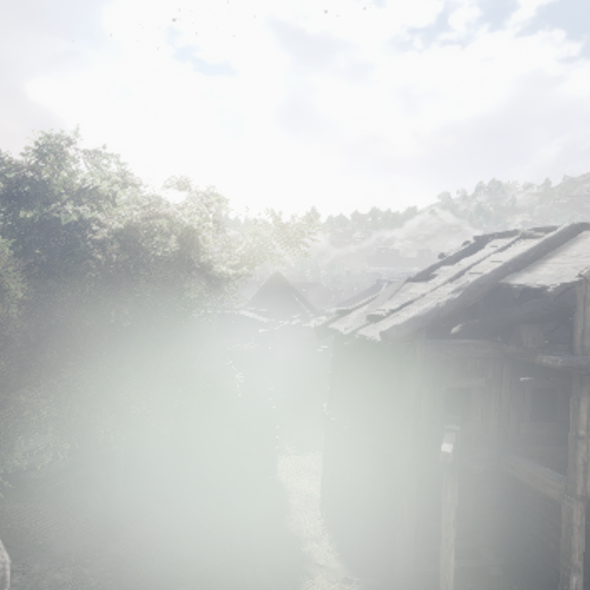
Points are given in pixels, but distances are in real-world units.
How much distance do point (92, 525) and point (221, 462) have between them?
16.9 ft

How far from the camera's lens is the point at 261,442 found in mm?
22781

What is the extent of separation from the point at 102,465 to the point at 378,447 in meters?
11.6

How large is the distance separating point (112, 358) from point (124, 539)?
617 cm

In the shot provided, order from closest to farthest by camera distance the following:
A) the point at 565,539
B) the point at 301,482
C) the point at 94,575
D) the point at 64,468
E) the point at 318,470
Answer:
the point at 565,539 → the point at 94,575 → the point at 64,468 → the point at 301,482 → the point at 318,470

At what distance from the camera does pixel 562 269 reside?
12.4 meters

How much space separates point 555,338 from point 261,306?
93.5 ft

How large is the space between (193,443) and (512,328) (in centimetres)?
1556

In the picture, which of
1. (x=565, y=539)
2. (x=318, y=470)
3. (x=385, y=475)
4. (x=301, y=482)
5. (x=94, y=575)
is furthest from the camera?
(x=318, y=470)

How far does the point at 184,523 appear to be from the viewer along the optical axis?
668 inches

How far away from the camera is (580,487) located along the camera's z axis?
1146 centimetres

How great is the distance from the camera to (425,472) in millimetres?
12961

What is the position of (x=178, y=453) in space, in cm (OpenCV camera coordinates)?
(-540, 728, 2419)

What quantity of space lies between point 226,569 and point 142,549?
8.64ft

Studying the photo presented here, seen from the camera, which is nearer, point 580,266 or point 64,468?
point 580,266

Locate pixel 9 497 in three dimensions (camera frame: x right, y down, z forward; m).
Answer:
(-9.52, 6.75, 17.26)

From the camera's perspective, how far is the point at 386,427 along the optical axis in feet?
47.2

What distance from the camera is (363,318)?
15996mm

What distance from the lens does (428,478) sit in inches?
623

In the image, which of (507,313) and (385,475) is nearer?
(507,313)

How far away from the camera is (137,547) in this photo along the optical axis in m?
15.1

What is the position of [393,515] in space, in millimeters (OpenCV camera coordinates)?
(2768, 6332, 15576)

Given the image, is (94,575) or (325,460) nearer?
(94,575)
